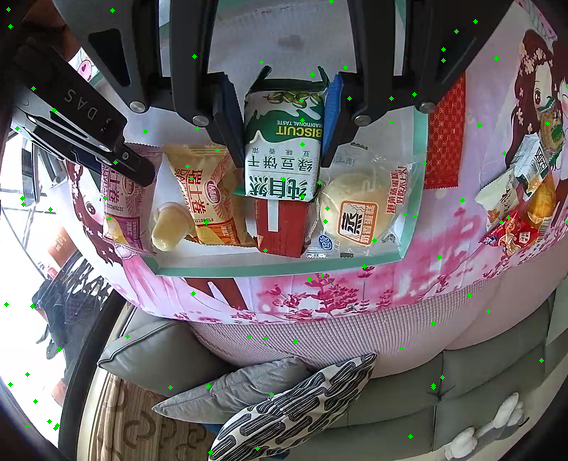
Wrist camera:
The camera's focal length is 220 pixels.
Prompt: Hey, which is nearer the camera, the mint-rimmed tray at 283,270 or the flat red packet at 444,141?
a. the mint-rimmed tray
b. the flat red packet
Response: b

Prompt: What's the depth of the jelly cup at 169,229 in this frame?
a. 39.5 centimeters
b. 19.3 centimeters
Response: b

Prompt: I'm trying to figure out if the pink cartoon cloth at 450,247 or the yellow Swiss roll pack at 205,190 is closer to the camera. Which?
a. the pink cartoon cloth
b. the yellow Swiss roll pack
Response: b

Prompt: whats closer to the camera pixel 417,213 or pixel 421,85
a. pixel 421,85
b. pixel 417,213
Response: a

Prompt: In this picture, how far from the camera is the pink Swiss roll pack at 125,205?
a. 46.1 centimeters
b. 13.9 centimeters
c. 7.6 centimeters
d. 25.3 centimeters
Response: b

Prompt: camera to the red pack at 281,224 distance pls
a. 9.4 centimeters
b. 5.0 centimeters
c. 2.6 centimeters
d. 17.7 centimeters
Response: d

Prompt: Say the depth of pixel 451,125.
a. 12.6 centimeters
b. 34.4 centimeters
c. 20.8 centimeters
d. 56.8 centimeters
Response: a

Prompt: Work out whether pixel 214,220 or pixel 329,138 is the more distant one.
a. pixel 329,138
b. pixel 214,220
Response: b

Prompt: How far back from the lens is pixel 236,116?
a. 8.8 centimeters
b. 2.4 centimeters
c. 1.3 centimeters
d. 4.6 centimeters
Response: a

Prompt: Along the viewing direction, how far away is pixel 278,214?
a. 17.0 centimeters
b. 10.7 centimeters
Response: a

